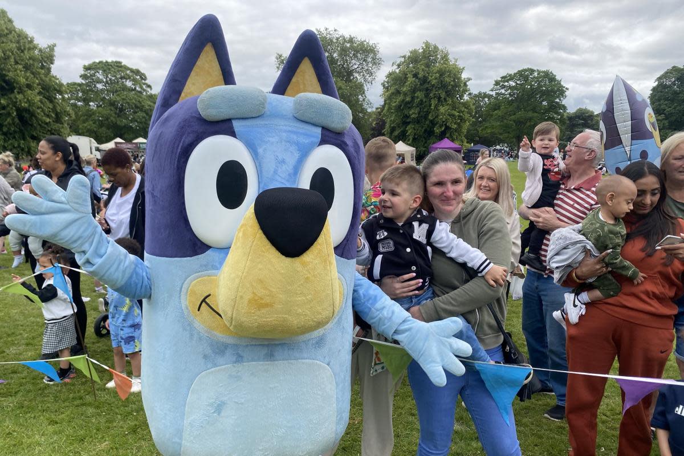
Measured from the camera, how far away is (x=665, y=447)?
7.75 ft

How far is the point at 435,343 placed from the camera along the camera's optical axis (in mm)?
1730

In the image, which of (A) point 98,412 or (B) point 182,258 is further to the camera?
(A) point 98,412

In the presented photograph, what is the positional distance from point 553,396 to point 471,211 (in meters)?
2.71

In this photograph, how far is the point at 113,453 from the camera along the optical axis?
3057mm

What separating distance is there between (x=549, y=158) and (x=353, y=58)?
3762 centimetres

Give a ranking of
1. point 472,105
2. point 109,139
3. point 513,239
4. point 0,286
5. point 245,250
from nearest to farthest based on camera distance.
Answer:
1. point 245,250
2. point 513,239
3. point 0,286
4. point 472,105
5. point 109,139

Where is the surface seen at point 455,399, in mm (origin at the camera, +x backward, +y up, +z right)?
(-2135, -829, 548)

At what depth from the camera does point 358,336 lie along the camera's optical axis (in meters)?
2.37

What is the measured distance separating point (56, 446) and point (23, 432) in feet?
1.22

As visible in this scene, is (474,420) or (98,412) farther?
(98,412)

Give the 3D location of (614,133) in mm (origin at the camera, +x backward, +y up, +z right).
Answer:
(-3061, 655, 1889)

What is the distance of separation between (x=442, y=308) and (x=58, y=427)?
311cm

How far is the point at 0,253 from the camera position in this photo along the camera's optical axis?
8.84 m

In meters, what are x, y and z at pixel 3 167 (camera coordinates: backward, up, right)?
(-8.39, 1.15, -6.44)

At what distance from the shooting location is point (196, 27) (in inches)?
64.0

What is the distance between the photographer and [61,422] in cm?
342

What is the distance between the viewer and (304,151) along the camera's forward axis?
59.4 inches

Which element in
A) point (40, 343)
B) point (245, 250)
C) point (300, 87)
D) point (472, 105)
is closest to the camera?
point (245, 250)

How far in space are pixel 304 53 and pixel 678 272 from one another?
7.41 ft

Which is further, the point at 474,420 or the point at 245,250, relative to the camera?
the point at 474,420

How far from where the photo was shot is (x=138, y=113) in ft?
154

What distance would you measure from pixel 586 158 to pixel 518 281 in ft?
6.11
